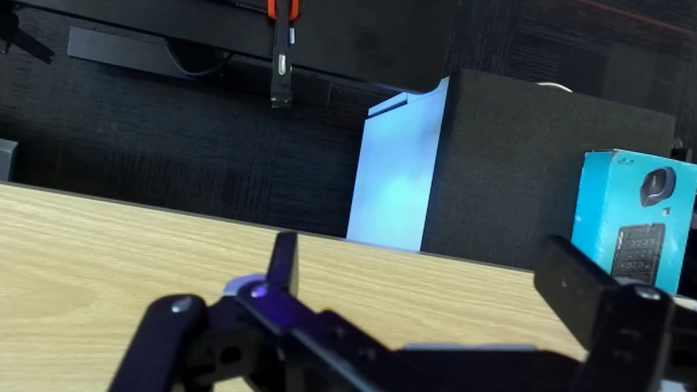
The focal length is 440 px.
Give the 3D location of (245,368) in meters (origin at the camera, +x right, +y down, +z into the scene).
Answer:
(-0.027, 0.045, 0.115)

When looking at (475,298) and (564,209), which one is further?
(564,209)

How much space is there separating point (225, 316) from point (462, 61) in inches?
52.98

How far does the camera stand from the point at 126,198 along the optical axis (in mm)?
1129

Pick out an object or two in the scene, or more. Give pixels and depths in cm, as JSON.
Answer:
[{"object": "teal box", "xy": [639, 211], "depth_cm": 74.3}]

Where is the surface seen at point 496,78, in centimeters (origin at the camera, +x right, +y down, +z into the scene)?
(23.5, -18.6, 70.4)

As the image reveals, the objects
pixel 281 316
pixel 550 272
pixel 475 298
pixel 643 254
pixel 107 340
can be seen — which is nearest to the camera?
pixel 281 316

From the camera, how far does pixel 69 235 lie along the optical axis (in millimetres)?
386

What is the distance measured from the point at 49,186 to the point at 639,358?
4.222ft

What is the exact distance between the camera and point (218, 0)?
42.2 cm

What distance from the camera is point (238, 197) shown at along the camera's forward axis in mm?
1187

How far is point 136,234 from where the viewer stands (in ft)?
1.31

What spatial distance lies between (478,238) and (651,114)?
0.39m

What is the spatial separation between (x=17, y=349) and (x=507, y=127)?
689 mm

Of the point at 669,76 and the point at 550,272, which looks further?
the point at 669,76

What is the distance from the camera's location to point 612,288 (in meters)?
0.12

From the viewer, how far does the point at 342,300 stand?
454 mm

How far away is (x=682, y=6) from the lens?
1493 mm
